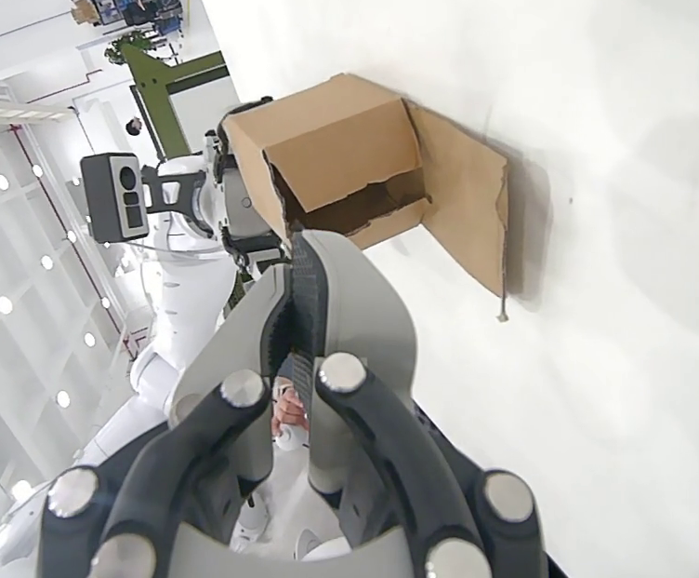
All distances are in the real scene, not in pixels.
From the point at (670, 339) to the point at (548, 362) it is 7.5 centimetres.
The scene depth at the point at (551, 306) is 18.5 centimetres.
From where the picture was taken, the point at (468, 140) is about 17.5 centimetres away.
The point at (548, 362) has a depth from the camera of 20.7 centimetres.
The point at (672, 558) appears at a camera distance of 18.1 centimetres.
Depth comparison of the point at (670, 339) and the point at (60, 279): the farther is the point at (60, 279).
